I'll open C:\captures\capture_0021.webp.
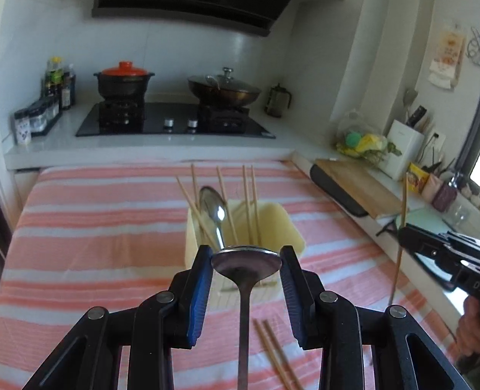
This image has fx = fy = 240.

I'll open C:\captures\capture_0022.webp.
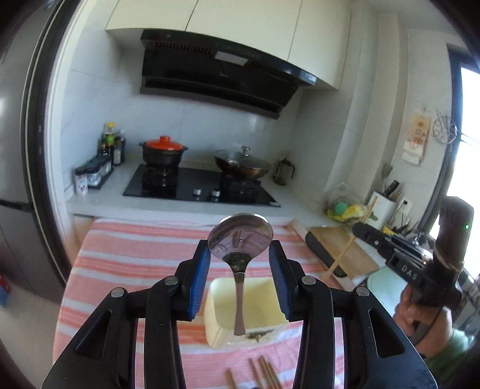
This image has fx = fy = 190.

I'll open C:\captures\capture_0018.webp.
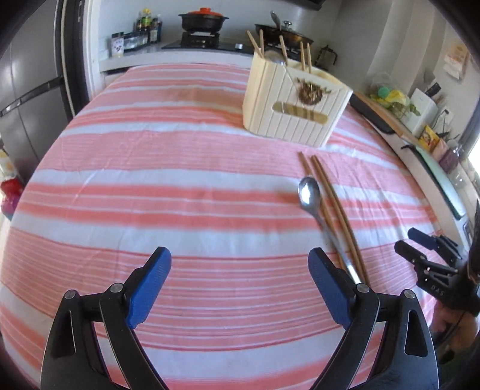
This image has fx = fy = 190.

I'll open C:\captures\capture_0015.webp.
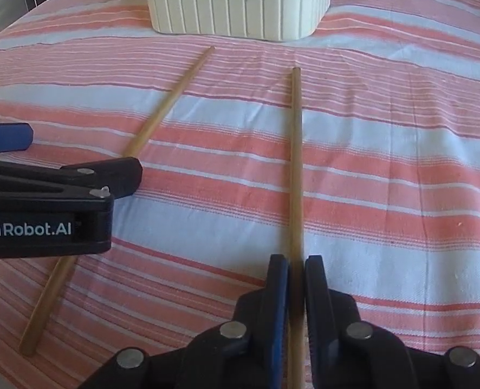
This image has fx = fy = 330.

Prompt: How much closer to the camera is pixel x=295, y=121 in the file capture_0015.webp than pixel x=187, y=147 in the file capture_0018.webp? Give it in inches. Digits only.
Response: 2.4

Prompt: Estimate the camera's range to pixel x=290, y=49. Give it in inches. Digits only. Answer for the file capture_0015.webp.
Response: 9.3

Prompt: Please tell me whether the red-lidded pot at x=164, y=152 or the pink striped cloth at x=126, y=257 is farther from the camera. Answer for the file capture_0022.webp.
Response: red-lidded pot

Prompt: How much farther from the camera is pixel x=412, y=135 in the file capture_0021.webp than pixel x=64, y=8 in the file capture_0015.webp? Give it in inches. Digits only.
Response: 15.1

